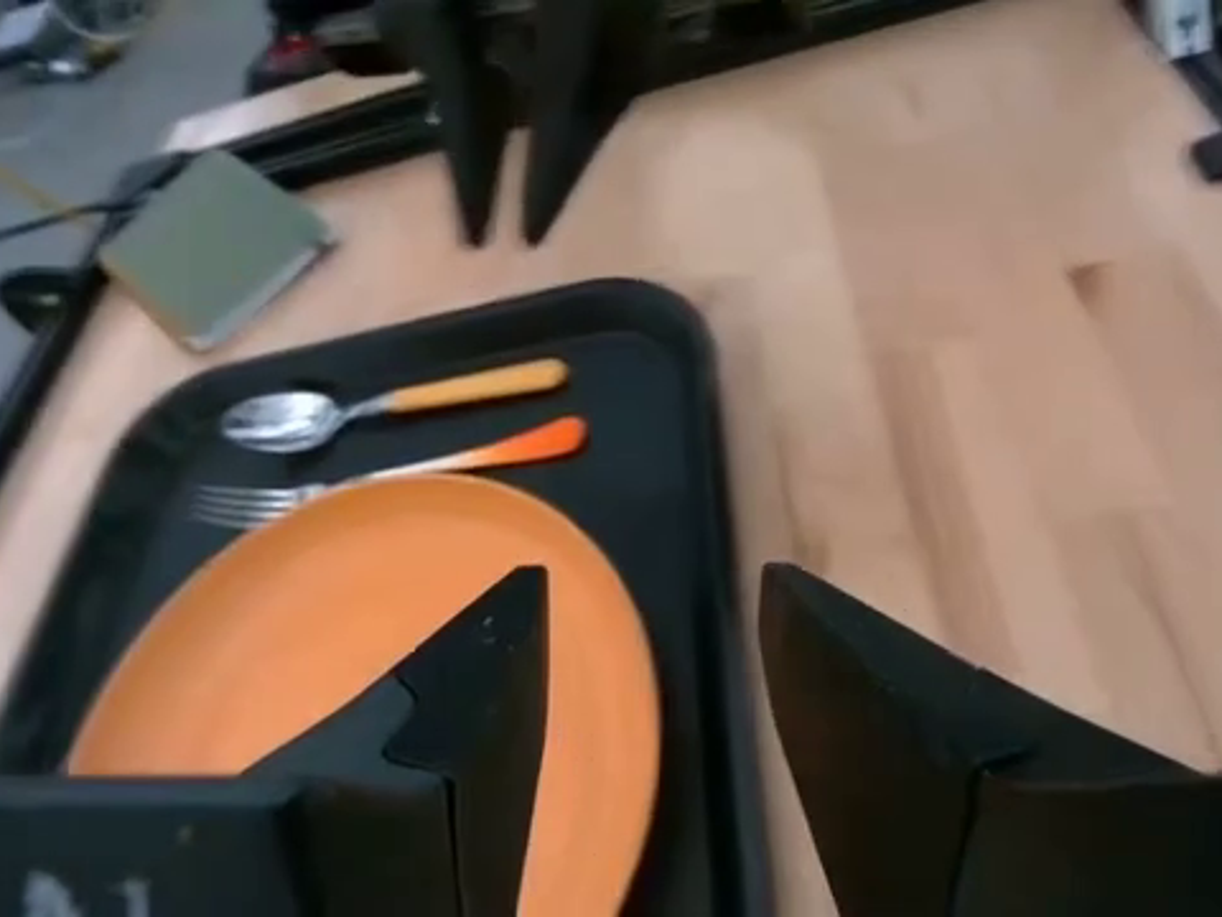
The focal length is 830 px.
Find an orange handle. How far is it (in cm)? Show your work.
Position in the image: (530, 378)
Edge pixels: (389, 405), (566, 370)
Size in the image = √((566 - 389)² + (405 - 370)²) = 180 px
Actual size ≈ 9.8 cm
Distance = focal length × actual size / size in the image = 830 × 9.8 / 180 = 45.2 cm
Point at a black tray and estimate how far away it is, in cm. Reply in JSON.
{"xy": [637, 487], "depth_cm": 37.0}
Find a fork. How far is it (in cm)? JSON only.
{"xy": [240, 508], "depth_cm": 44.2}
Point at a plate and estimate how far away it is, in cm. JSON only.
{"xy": [327, 594], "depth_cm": 37.8}
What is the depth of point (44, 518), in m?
0.49
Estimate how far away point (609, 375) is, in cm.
41.5
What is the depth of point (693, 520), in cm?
34.8
